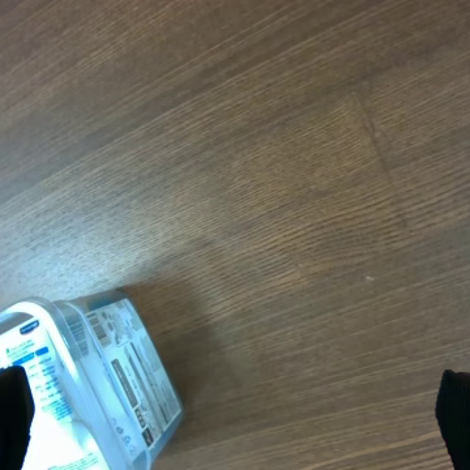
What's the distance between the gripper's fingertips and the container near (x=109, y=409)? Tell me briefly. I'd put it at 0.174m.
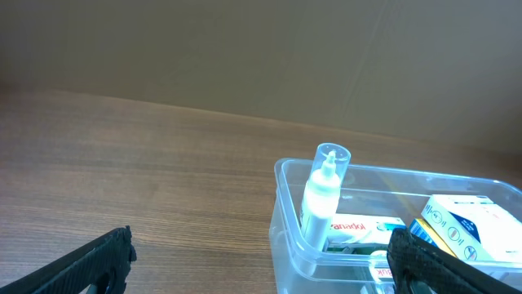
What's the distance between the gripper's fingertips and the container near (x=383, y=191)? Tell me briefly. I'd put it at 0.291m.
